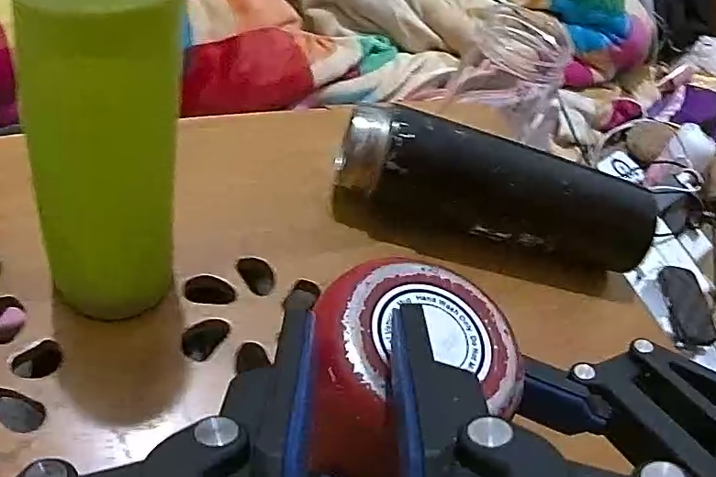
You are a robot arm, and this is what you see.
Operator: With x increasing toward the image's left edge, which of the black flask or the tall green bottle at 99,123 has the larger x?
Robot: the tall green bottle
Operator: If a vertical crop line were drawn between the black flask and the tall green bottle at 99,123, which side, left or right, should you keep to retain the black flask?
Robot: right
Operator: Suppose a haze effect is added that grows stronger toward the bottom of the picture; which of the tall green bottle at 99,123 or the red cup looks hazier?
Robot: the red cup
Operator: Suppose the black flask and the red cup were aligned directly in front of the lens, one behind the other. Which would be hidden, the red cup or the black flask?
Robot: the black flask
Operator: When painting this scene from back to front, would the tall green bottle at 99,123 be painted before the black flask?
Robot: no
